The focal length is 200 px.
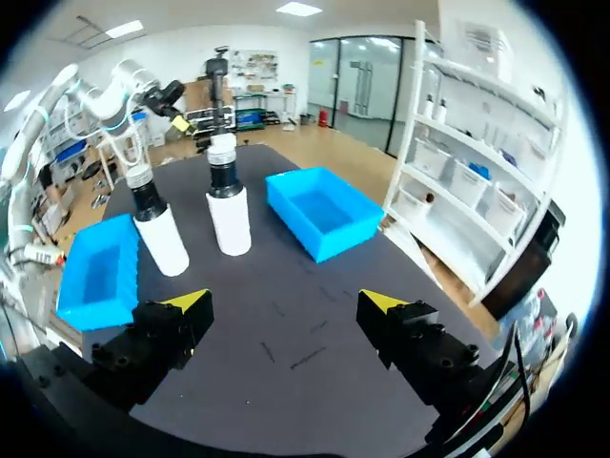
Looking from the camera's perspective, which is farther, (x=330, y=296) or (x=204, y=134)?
(x=204, y=134)

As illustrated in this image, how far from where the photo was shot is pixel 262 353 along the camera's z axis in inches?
9.34

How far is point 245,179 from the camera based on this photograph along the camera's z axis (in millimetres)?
592

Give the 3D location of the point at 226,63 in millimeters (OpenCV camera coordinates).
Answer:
(-856, -2020, 1839)

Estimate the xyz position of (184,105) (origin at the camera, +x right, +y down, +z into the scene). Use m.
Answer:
(-2.238, -2.408, 3.146)

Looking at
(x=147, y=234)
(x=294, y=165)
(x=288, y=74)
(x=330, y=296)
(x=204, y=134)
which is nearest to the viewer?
(x=147, y=234)

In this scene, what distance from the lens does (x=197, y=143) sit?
2637mm

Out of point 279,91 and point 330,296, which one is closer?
point 330,296

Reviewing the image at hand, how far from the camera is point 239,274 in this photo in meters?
0.339

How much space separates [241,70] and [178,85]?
431.1cm

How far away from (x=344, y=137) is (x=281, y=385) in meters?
4.148

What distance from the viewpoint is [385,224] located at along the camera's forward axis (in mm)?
1674

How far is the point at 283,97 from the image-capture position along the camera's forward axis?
13.802 feet

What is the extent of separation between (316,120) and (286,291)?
5.052m

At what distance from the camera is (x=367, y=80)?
305.7 centimetres

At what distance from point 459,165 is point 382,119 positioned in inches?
110.24

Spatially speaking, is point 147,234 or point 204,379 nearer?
point 204,379

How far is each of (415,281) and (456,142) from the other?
5.241ft

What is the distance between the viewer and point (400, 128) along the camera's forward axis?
114.72 inches

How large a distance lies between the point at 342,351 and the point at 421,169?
147.7 cm

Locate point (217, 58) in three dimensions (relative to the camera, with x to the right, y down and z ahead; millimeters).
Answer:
(-956, -2063, 1753)

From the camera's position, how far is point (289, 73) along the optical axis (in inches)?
154.72

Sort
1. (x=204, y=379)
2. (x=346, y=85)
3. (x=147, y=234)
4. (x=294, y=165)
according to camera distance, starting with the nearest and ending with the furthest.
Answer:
(x=204, y=379)
(x=147, y=234)
(x=294, y=165)
(x=346, y=85)
